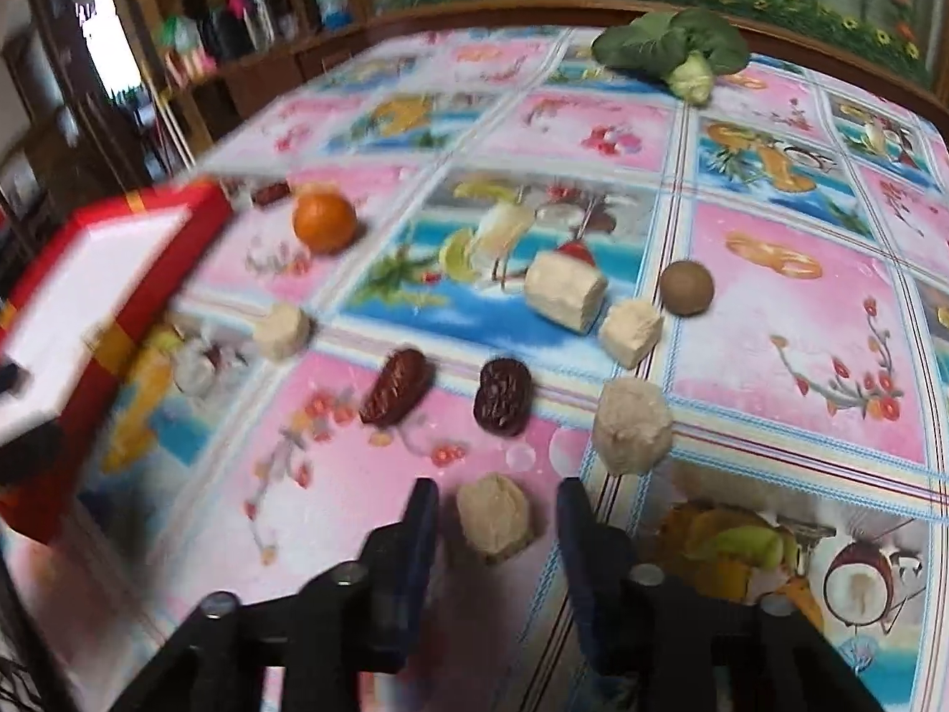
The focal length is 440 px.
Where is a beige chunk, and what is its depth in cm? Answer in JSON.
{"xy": [565, 289], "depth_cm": 15.3}
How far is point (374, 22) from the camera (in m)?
1.017
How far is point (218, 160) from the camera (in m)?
0.336
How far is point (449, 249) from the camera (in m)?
0.207
